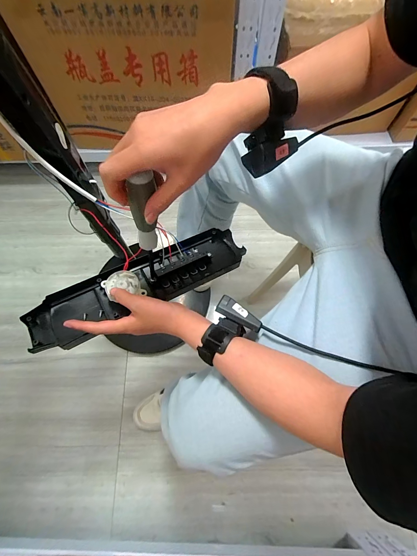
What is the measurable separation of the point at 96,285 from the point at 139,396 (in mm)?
549

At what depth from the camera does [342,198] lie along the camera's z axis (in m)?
0.433

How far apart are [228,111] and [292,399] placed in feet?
0.982

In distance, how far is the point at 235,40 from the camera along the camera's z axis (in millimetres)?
722

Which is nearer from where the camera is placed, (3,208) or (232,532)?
(232,532)

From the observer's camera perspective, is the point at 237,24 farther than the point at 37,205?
No

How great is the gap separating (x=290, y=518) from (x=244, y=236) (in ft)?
2.963

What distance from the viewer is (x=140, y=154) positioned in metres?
0.236

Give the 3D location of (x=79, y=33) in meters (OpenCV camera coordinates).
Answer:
(-0.379, -0.719, 0.783)

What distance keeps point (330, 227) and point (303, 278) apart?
0.298 feet

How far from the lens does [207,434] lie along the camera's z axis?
341mm

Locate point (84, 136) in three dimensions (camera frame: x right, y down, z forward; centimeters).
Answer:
(-49.1, -56.3, 105.7)

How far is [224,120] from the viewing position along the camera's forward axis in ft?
0.798

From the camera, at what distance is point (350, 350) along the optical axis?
0.353 m

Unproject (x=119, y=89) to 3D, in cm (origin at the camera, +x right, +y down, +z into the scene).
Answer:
(-29.8, -63.2, 89.0)

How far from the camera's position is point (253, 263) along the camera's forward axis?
102.7 centimetres

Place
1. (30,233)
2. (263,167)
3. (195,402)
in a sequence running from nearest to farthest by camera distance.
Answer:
(263,167) < (195,402) < (30,233)

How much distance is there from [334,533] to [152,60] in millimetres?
1430

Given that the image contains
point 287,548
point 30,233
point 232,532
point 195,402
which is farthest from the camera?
point 30,233

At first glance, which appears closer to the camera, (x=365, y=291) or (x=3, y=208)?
(x=365, y=291)

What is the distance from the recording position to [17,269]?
1056 millimetres

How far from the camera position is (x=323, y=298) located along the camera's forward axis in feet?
1.283

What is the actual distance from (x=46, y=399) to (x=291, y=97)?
103.0cm
